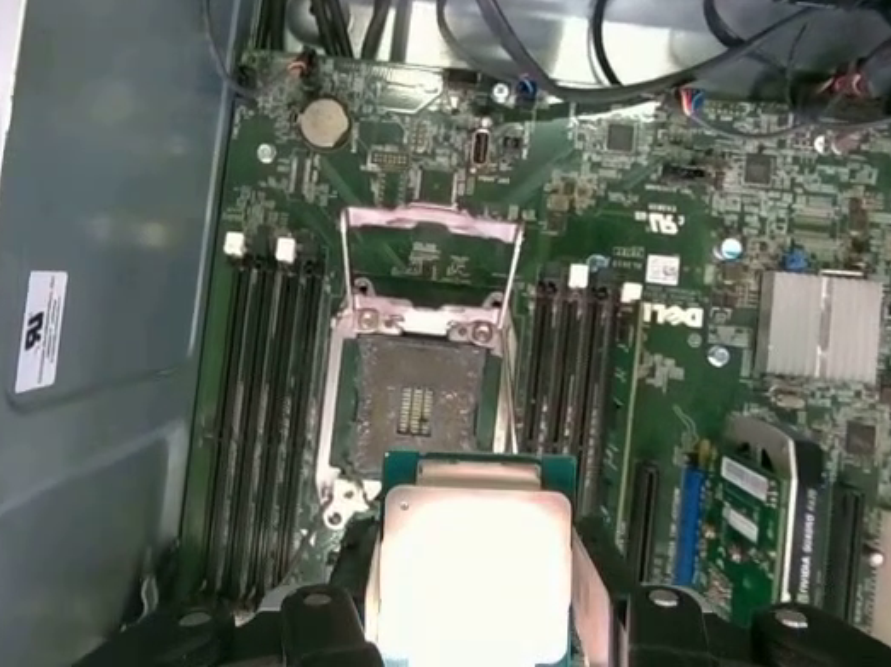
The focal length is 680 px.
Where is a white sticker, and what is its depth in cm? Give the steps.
Location: (40, 332)
Opposite edges: (33, 390), (50, 271)
Size in the image = √((50 − 33)² + (390 − 271)²) = 120 px
Actual size ≈ 3.1 cm
Depth = focal length × actual size ÷ size in the image = 680 × 3.1 ÷ 120 = 17.6 cm
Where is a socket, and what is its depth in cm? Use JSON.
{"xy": [414, 399], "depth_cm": 27.4}
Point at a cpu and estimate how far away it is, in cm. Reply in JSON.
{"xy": [474, 567], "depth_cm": 14.9}
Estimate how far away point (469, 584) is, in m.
0.15
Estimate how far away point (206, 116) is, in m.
0.26
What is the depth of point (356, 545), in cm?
13.7
